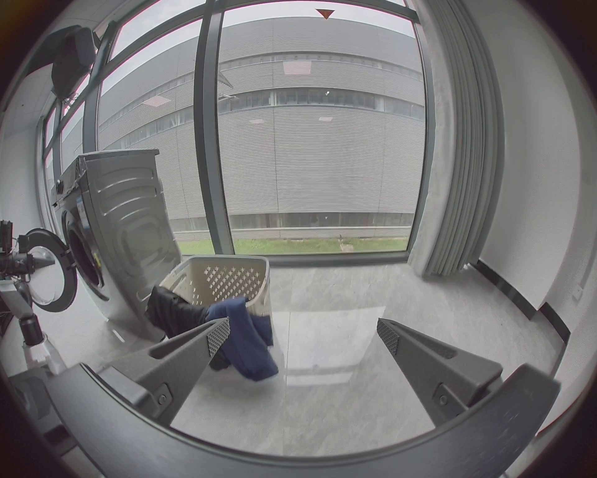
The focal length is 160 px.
<question>Please determine how far apart pixel column 396, row 334 and pixel column 347, row 307 are. I need it in cm. Just the number.</question>
<answer>81.7</answer>
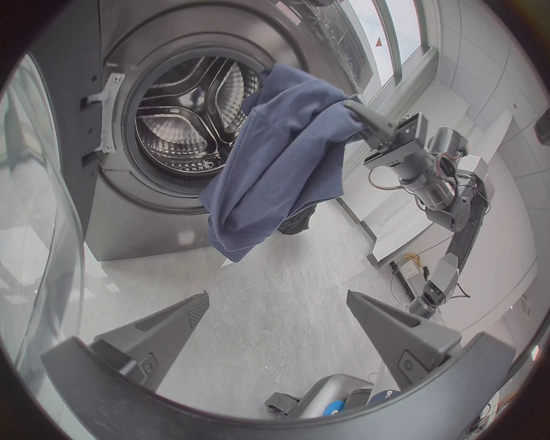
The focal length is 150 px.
<question>Please determine how far apart pixel column 324, row 259 and pixel column 276, row 345 are. I need it in cm. Just the number.</question>
<answer>73.1</answer>
